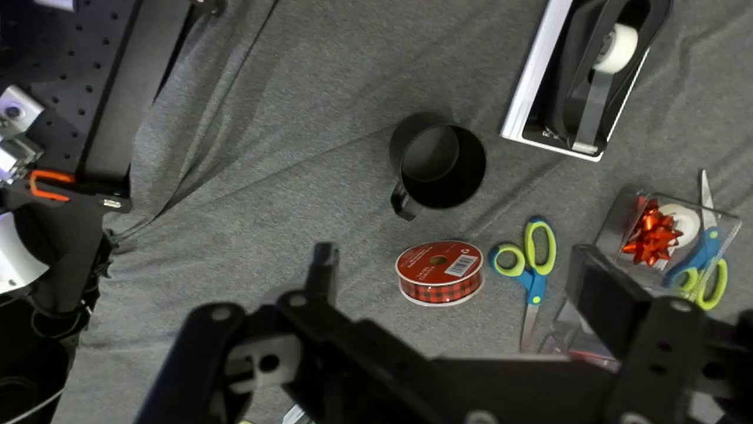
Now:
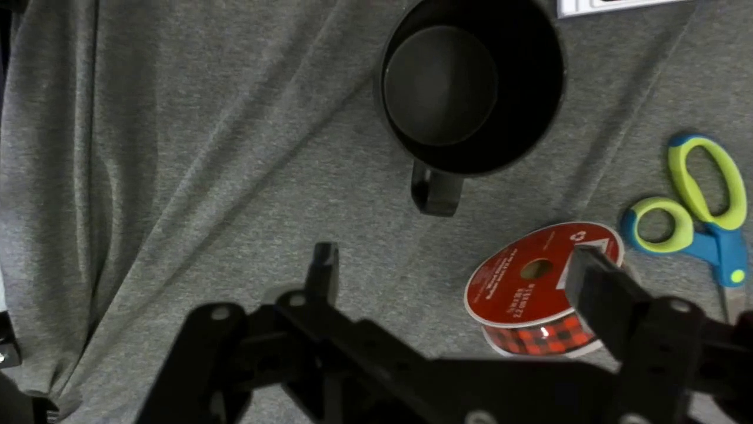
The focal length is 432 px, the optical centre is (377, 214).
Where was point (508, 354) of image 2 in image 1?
[408, 297]
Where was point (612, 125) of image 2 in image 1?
[505, 199]
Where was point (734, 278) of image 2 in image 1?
[534, 300]
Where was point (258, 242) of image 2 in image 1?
[290, 191]
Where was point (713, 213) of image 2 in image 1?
[536, 263]
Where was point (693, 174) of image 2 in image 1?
[534, 239]
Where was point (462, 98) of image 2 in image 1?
[435, 159]
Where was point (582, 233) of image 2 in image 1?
[467, 250]
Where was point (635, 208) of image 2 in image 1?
[500, 247]
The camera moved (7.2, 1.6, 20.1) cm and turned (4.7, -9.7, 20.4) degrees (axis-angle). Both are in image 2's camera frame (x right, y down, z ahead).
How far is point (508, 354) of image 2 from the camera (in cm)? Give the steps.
Same point in image 1: (408, 297)
Lens distortion: small
Without the rotation = (408, 297) rotated by (-4.7, 9.7, -20.4) degrees = (518, 307)
Parallax in y = 307 - 354 = -47 px
Pixels from centre = 307 - 214 = 93 px
Depth = (focal length * move down - pixels from centre * move ahead) / parallax = (432 * 1.6 - 93 * 20.1) / (-47) = (691.2 - 1869.3) / (-47) = -1178.1 / (-47) = 25.1 cm
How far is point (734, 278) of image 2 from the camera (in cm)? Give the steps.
Same point in image 1: (534, 300)
Lens distortion: small
Without the rotation = (534, 300) rotated by (-4.7, 9.7, -20.4) degrees = (655, 265)
Parallax in x = 655 - 734 = -79 px
Pixels from centre = 655 - 377 = 278 px
Depth = (focal length * move right - pixels from centre * move ahead) / parallax = (432 * 7.2 - 278 * 20.1) / (-79) = (3110.4 - 5587.8) / (-79) = -2477.4 / (-79) = 31.4 cm
